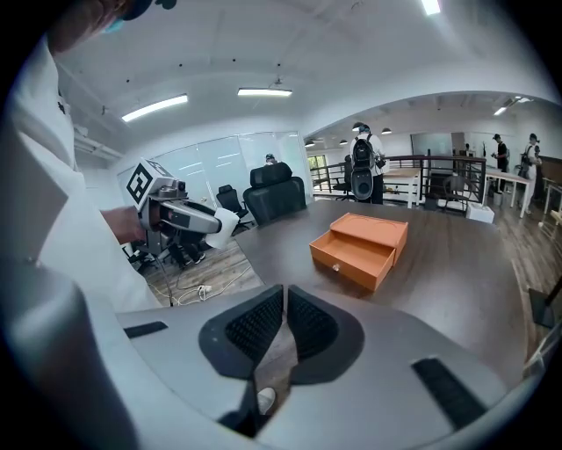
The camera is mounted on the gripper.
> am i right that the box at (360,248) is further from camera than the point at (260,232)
no
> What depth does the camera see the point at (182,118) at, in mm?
2319
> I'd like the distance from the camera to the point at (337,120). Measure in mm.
2923
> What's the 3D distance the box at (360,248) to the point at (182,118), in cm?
430.2
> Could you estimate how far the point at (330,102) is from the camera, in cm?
273.2
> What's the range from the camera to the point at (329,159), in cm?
471.2
